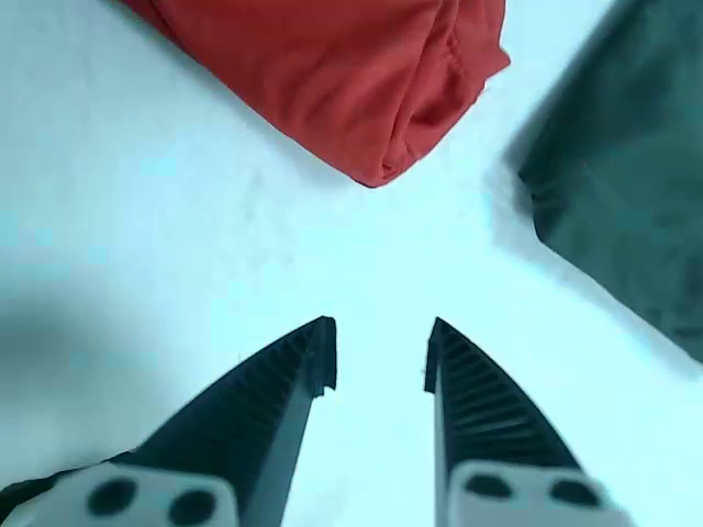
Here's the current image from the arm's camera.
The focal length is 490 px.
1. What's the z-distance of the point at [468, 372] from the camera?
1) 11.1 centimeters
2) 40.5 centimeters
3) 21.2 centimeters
1
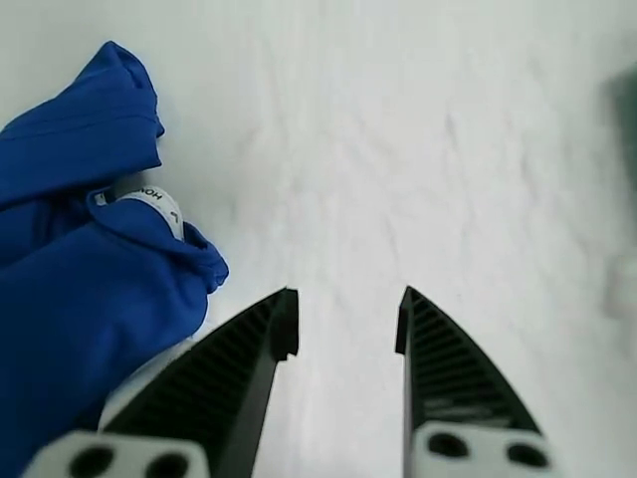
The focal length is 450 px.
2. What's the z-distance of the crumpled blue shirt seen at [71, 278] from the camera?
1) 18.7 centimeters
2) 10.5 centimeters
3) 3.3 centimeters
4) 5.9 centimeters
1
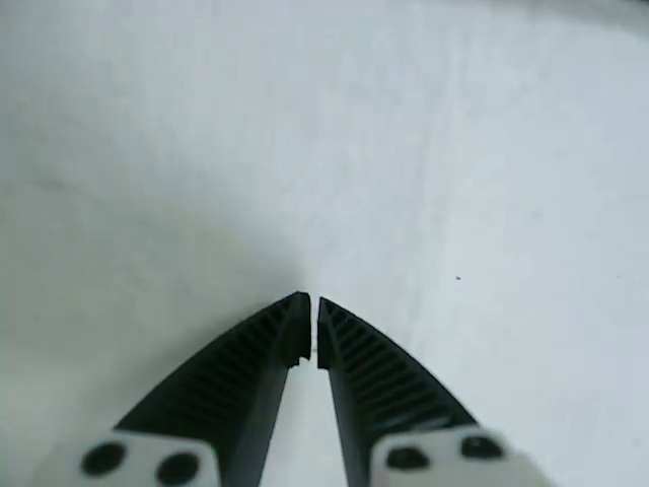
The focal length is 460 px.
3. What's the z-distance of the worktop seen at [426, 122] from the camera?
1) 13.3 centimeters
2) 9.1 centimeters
1
